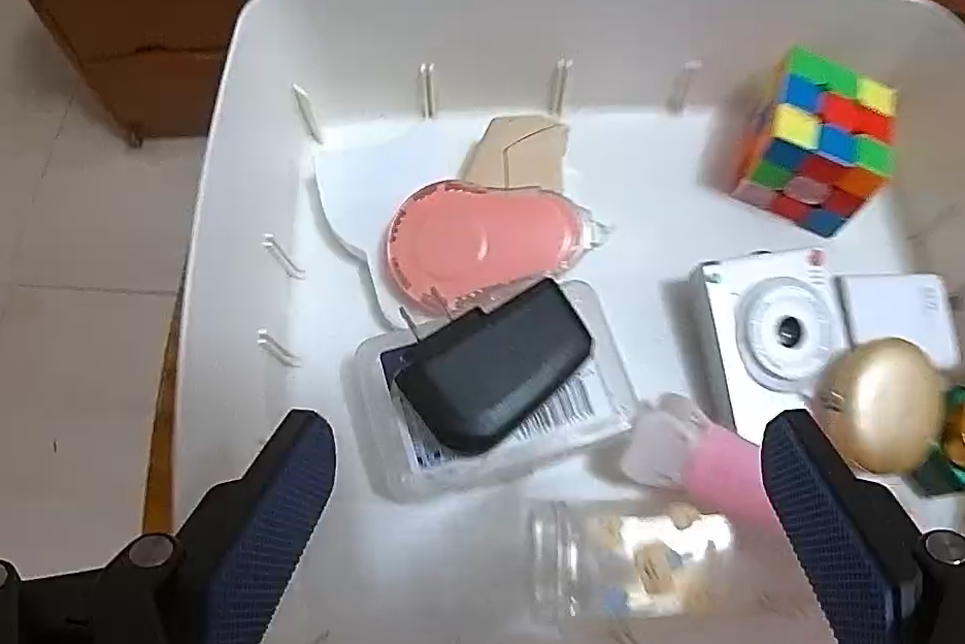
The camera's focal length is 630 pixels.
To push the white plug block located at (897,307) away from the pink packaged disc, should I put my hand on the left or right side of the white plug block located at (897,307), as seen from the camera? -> Left
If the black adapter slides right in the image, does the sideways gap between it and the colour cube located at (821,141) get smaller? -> Yes
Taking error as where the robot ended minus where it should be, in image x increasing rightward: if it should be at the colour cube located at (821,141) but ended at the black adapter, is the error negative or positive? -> Negative
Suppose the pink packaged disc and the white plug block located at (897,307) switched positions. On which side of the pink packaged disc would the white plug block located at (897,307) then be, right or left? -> Left
